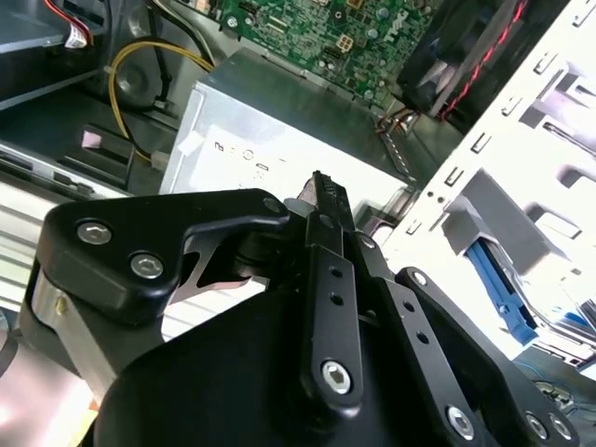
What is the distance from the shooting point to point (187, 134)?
20.8cm

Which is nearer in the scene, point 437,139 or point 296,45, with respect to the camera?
point 437,139

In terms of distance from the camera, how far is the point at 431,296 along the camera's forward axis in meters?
0.109

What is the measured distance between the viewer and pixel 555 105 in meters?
0.332

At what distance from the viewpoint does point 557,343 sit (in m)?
0.291

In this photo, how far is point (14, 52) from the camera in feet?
0.718

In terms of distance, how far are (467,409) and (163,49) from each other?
349 millimetres

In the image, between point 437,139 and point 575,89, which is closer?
point 437,139

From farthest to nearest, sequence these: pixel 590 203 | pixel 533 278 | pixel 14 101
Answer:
pixel 590 203
pixel 533 278
pixel 14 101

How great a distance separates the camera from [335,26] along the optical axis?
0.982 feet

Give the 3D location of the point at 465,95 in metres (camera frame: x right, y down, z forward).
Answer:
(0.086, -0.065, 0.188)

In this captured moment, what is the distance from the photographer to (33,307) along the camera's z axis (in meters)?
0.083

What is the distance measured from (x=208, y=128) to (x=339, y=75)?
0.530ft

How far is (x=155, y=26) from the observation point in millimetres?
312

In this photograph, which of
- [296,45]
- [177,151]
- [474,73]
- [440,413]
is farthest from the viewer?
[296,45]

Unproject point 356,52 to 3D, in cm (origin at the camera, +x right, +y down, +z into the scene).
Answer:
(5.0, -14.2, 30.9)

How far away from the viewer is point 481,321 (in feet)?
1.625

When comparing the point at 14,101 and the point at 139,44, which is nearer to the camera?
the point at 14,101

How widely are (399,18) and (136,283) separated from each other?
1.006ft

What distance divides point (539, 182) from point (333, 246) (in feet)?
1.183

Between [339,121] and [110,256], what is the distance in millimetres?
215

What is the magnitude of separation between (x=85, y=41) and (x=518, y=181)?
40.7 cm

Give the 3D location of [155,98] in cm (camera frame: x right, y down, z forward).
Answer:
(-13.2, -11.6, 34.4)
